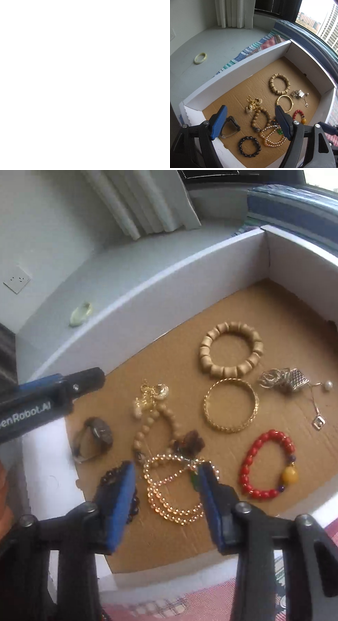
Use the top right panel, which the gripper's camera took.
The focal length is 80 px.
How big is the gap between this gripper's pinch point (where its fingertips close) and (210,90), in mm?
115

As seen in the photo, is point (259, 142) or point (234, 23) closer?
point (259, 142)

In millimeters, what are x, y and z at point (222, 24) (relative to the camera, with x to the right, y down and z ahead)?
(-247, -472, 465)

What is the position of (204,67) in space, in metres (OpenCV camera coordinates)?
(-0.222, -0.077, 0.306)

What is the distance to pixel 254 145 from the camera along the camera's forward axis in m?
0.186

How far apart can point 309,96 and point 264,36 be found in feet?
1.415

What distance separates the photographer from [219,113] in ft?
0.280

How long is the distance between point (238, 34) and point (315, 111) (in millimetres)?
603

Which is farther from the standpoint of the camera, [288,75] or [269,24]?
[269,24]

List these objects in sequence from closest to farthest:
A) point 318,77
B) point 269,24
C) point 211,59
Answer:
1. point 318,77
2. point 211,59
3. point 269,24

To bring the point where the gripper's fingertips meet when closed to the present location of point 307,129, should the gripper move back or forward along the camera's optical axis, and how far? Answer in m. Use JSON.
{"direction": "back", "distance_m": 0.073}

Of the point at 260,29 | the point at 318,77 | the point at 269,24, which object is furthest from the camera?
the point at 260,29

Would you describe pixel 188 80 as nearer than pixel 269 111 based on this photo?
No

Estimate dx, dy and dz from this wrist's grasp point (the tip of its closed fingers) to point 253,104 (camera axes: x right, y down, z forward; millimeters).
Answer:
(6, 26, 113)

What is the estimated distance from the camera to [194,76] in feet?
0.923

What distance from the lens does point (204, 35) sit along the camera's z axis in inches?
17.51

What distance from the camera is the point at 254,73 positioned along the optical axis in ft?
0.945

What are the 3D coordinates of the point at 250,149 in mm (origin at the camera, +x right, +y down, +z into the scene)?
(-7, 194, 178)

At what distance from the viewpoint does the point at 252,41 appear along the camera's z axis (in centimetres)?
41.4

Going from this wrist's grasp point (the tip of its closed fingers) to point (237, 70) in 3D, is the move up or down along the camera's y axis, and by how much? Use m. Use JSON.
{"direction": "up", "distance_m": 0.072}

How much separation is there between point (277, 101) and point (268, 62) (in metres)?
0.155

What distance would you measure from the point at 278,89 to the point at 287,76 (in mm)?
79

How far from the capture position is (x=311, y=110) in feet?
0.817

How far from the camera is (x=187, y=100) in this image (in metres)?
0.139

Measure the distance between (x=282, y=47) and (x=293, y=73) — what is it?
0.122 metres

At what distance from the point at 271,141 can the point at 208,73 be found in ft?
1.122

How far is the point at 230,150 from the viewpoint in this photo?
0.170 m
